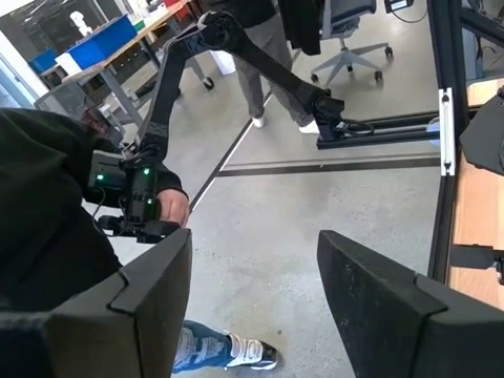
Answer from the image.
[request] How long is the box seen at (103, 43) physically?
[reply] 0.65 m
